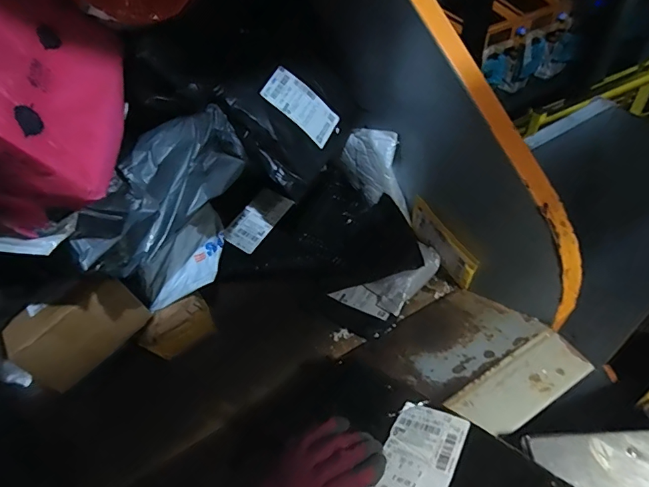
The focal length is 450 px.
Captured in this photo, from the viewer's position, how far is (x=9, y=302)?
0.602 m

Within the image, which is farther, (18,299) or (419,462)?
(18,299)

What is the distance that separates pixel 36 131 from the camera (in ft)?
1.327

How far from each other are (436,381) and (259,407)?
0.844ft

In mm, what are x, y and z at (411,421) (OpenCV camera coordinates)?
(97, 198, 504)

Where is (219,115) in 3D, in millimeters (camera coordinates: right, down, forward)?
(-154, -187, 663)

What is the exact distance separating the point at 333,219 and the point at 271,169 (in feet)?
0.554

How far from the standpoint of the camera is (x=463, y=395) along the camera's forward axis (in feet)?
1.822

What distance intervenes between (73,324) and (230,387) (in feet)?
0.758

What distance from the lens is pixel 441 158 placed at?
729mm

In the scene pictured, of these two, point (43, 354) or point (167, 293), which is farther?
point (167, 293)

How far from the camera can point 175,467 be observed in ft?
1.942

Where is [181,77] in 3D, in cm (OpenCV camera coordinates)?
(-19.3, -22.4, 61.0)

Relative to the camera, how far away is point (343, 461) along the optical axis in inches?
17.18

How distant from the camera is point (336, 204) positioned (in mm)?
811

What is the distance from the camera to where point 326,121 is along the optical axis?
735mm

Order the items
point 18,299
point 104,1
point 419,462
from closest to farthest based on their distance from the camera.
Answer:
point 419,462, point 104,1, point 18,299

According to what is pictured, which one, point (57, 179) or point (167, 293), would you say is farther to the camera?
point (167, 293)

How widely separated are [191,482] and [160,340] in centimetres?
20.1

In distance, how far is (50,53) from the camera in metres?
0.469

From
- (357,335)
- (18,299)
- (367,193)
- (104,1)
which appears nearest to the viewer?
(104,1)

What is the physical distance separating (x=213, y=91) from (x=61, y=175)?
0.306 meters

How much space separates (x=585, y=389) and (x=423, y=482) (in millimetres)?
1608
